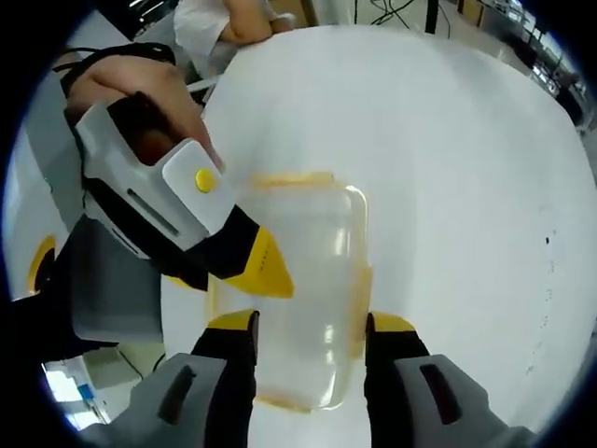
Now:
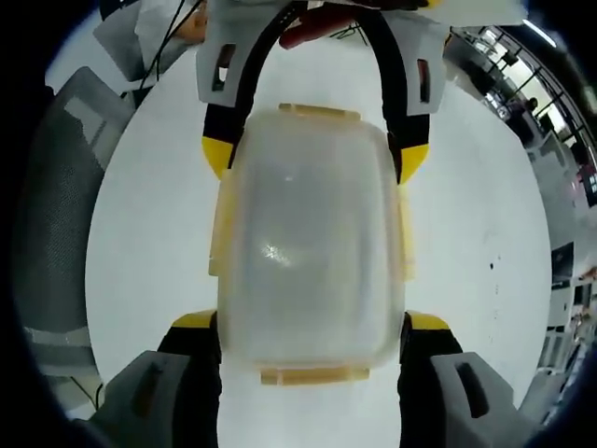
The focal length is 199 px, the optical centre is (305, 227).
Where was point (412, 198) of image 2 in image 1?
[469, 168]
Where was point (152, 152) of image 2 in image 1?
[231, 139]
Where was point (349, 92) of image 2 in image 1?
[401, 76]
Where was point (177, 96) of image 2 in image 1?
[245, 92]
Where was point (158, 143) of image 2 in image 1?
[236, 131]
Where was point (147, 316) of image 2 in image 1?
hidden
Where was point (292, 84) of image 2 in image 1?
[349, 72]
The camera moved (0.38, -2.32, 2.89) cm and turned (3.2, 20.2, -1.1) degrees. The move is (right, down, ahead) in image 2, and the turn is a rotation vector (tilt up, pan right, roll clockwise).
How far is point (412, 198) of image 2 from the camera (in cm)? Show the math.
In image 1: (469, 168)
Lens distortion: too large to triangulate
Estimated depth ~ 19.8 cm
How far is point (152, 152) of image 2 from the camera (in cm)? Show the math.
In image 1: (231, 139)
Lens distortion: too large to triangulate
Estimated depth ~ 17.7 cm
